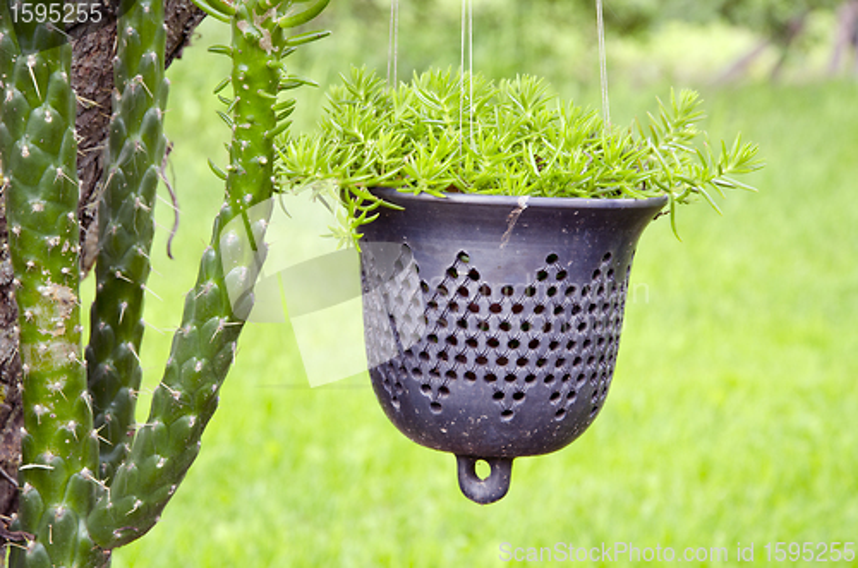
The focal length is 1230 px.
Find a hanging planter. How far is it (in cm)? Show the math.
Location: (496, 249)
Endpoints: (476, 500), (510, 81)
Size in the image = sqrt((510 - 476)**2 + (500 - 81)**2) = 420 px
True size ~ 28.8 cm
Distance = focal length * true size / size in the image = 1230 * 28.8 / 420 = 84.3 cm
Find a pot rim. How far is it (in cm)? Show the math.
Location: (529, 201)
Endpoints: (371, 191), (663, 205)
Size in the image = sqrt((663 - 371)**2 + (205 - 191)**2) = 292 px
True size ~ 18.7 cm
Distance = focal length * true size / size in the image = 1230 * 18.7 / 292 = 78.8 cm
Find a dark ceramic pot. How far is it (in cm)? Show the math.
Location: (495, 320)
Endpoints: (429, 447), (563, 199)
Size in the image = sqrt((563 - 429)**2 + (447 - 199)**2) = 282 px
True size ~ 19.4 cm
Distance = focal length * true size / size in the image = 1230 * 19.4 / 282 = 84.6 cm
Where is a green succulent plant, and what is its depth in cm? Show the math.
Location: (501, 145)
Endpoints: (282, 141), (755, 155)
Size in the image = sqrt((755 - 282)**2 + (155 - 141)**2) = 473 px
True size ~ 32.3 cm
Distance = focal length * true size / size in the image = 1230 * 32.3 / 473 = 84.0 cm
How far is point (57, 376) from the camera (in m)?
0.813
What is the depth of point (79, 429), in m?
0.830
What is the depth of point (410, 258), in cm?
84.8
